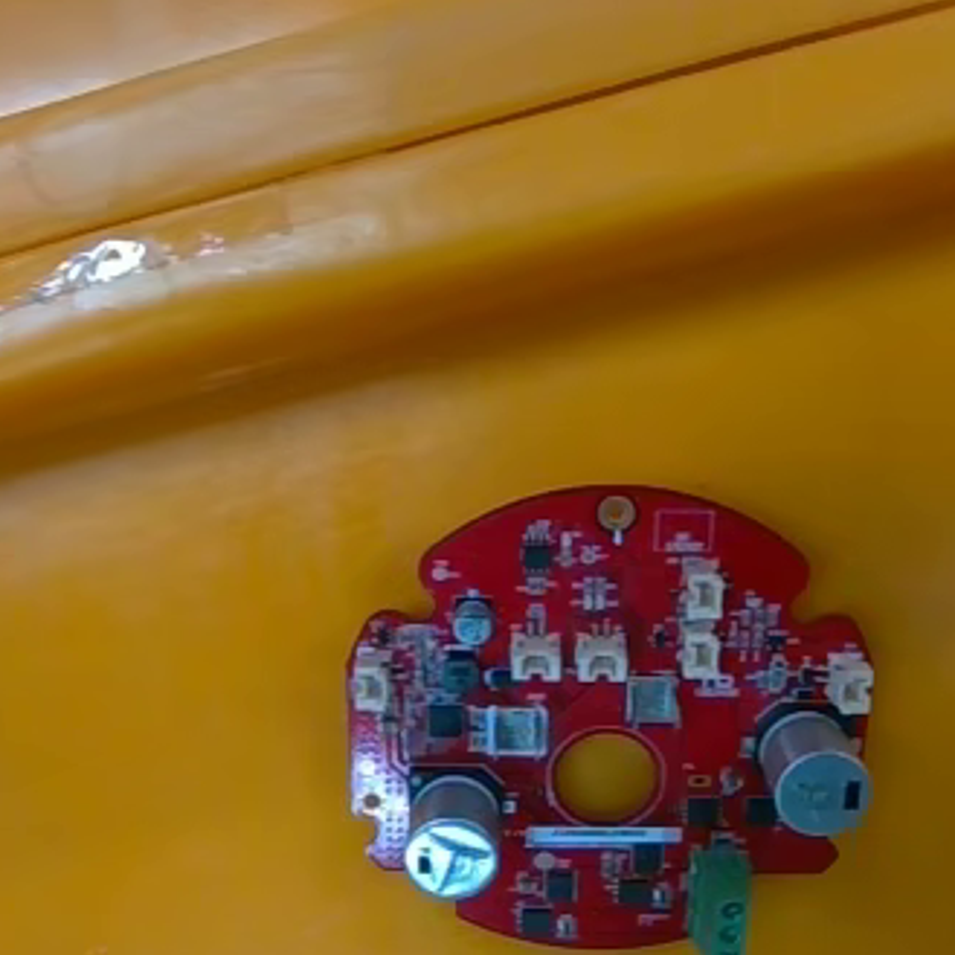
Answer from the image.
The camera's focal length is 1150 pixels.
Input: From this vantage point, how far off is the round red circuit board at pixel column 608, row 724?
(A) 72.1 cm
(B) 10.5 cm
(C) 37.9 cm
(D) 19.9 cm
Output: (D) 19.9 cm
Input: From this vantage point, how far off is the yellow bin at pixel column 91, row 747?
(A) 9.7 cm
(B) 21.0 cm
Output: (B) 21.0 cm
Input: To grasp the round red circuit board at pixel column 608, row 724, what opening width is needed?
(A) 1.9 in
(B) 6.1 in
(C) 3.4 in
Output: (C) 3.4 in
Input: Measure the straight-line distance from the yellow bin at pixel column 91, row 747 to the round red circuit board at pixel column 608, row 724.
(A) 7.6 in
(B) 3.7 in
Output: (B) 3.7 in
